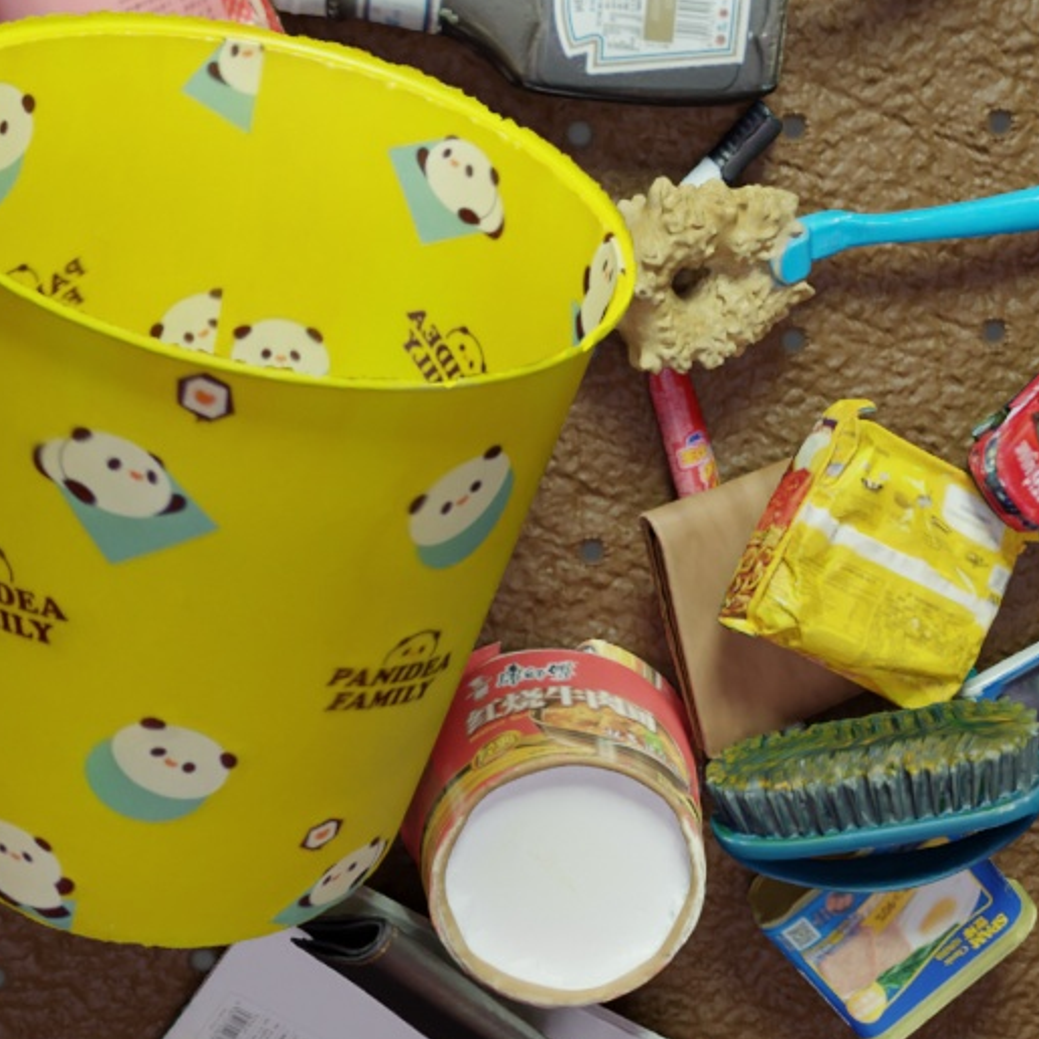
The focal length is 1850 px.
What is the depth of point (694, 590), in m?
0.781
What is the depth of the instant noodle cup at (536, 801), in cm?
76.8
